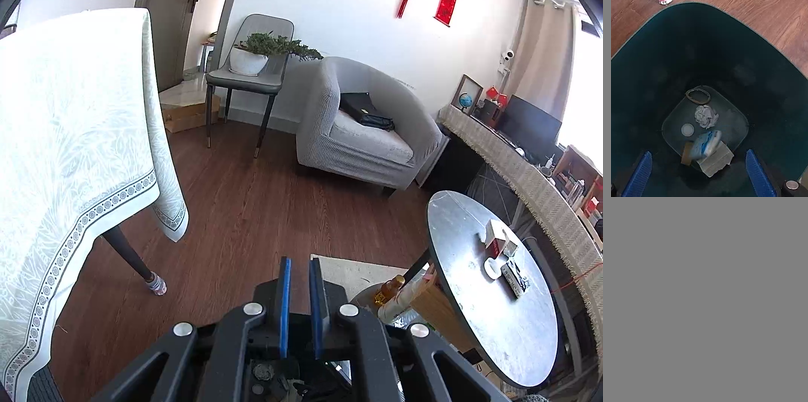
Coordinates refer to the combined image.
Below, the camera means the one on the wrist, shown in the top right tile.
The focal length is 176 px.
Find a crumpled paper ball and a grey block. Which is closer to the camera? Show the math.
Crumpled paper ball: pixel (706, 115), depth: about 39.8 cm
Grey block: pixel (715, 162), depth: about 35.7 cm
Depths: 35.7 < 39.8
Closer to the camera: grey block
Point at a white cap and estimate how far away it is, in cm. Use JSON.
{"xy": [687, 130], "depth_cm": 42.2}
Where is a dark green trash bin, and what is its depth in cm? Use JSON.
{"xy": [642, 89], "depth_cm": 26.0}
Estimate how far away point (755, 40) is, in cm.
16.2
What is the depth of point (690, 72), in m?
0.349
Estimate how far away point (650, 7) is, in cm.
49.5
